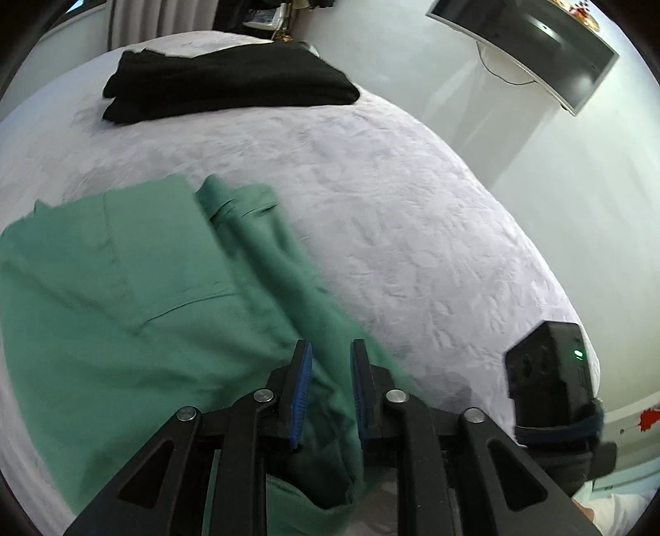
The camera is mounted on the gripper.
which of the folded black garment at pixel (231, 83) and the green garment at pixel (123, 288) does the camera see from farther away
the folded black garment
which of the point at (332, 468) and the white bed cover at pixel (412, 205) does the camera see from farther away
the white bed cover at pixel (412, 205)
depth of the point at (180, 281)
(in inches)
~5 in
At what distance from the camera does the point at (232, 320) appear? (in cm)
~12 cm
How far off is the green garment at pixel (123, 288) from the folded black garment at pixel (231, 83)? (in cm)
~33 cm
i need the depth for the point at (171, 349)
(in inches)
~4 in
